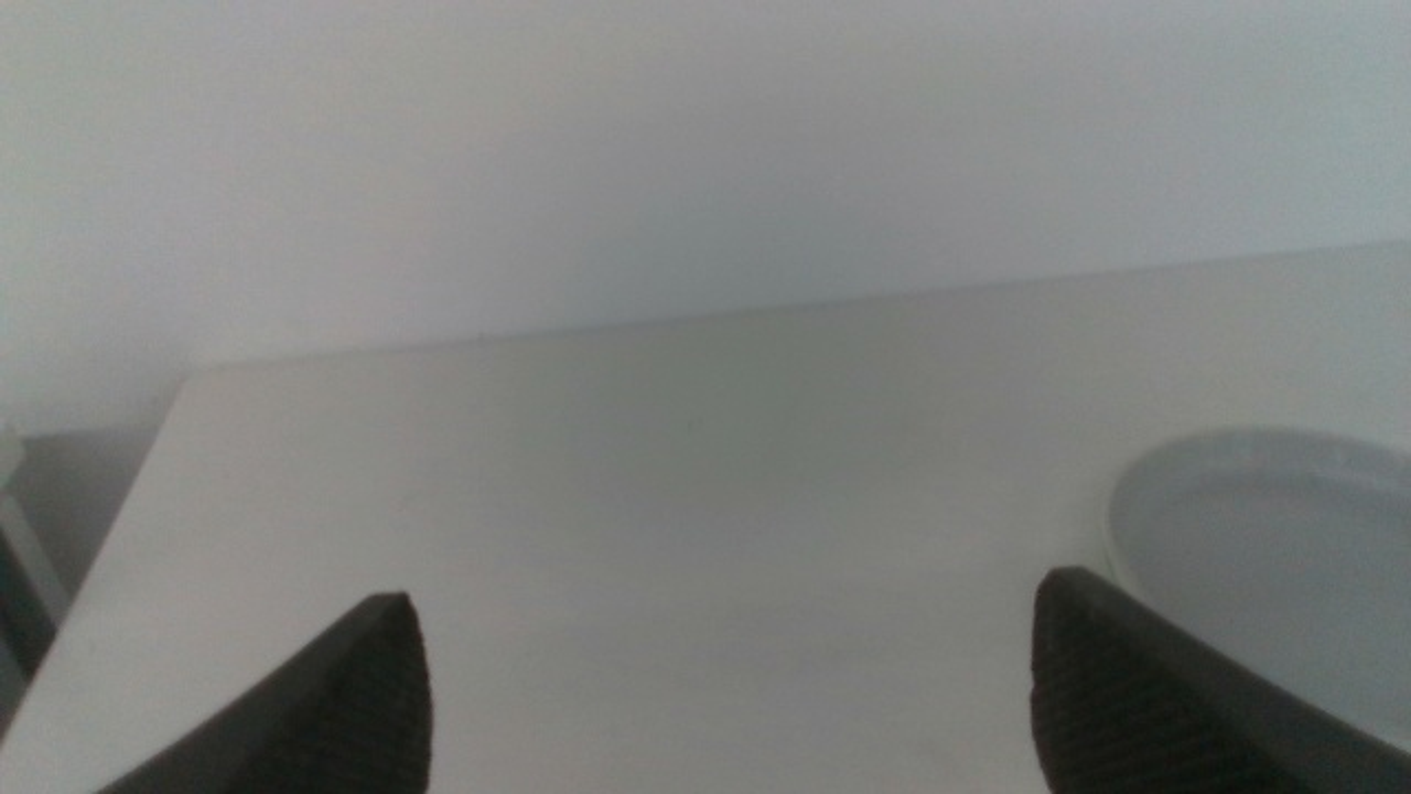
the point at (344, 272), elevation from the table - 53 millimeters.
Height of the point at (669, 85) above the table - 149 millimeters.
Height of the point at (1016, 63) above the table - 147 millimeters.
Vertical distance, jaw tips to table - 216 millimeters.
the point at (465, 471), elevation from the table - 0 millimeters.
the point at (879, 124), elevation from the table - 118 millimeters.
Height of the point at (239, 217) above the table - 93 millimeters.
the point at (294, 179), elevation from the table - 112 millimeters.
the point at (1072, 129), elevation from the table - 105 millimeters.
